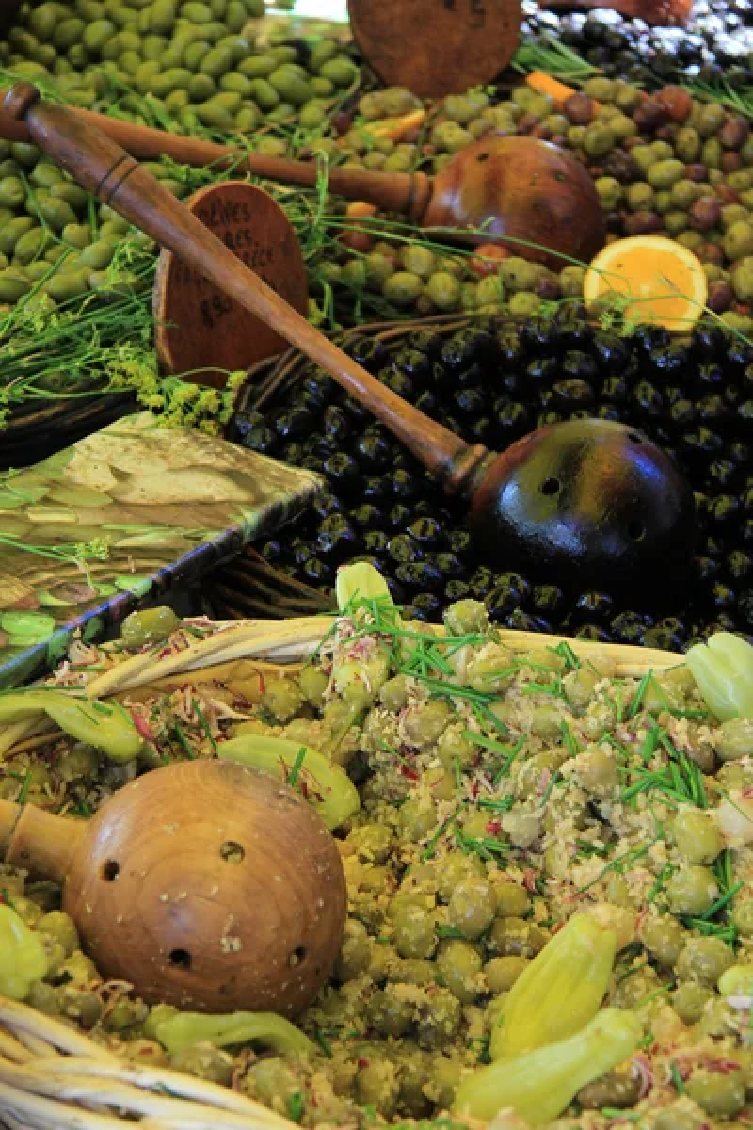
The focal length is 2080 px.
Depth estimate for the green pepper strip at (550, 1072), please. [cm] Leave out the unit. 62.8
Along the viewing direction, how far away is the citrus slice at (648, 281) (cm)? Leave out the unit. 121.0
please estimate depth for the spot at pixel (565, 797)
[cm] Leave out the unit. 72.5
What is the distance between the wooden label sign at (208, 306) and the green pepper strip at (550, 1072), measured point to point (cm)? Leave out the unit. 55.3
In this image, which is closer: the spot at pixel (462, 189) or the spot at pixel (375, 488)? spot at pixel (375, 488)
Camera distance of the wooden label sign at (208, 306) (cm)? Leave out the unit. 107.9
Estimate the distance that separates the spot at pixel (522, 228) and the citrus slice at (648, 281). [cm] Leave out the unit. 8.0
What is the depth value of the spot at pixel (522, 228) (cm)? Leave out the unit. 120.3
